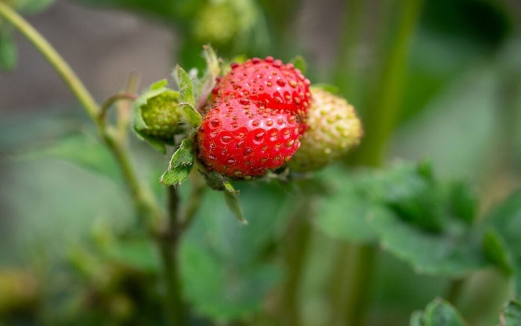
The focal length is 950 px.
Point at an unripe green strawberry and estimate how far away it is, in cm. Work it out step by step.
Position in the image: (327, 131)
Edge pixels: (306, 171), (344, 99)
Apparent size = sqrt((344 - 306)^2 + (171 - 99)^2) = 81 px
True size: about 1.4 cm
Depth = focal length * true size / apparent size = 950 * 1.4 / 81 = 16.4 cm
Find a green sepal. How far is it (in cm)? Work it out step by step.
Position in the image: (207, 76)
Edge pixels: (199, 108), (213, 49)
Apparent size = sqrt((213 - 199)^2 + (108 - 49)^2) = 61 px
True size: about 1.0 cm
Depth = focal length * true size / apparent size = 950 * 1.0 / 61 = 15.6 cm
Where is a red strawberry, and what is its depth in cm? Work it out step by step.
Position in the image: (246, 138)
Edge pixels: (197, 138), (297, 138)
Apparent size = 297 - 197 = 100 px
True size: about 1.6 cm
Depth = focal length * true size / apparent size = 950 * 1.6 / 100 = 15.2 cm
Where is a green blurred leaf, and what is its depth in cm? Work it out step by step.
Position in the image: (401, 219)
Edge pixels: (324, 177), (489, 261)
Apparent size = sqrt((489 - 324)^2 + (261 - 177)^2) = 185 px
True size: about 4.0 cm
Depth = focal length * true size / apparent size = 950 * 4.0 / 185 = 20.5 cm
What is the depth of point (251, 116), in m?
0.152
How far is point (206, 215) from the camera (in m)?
0.245
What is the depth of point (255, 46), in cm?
25.3
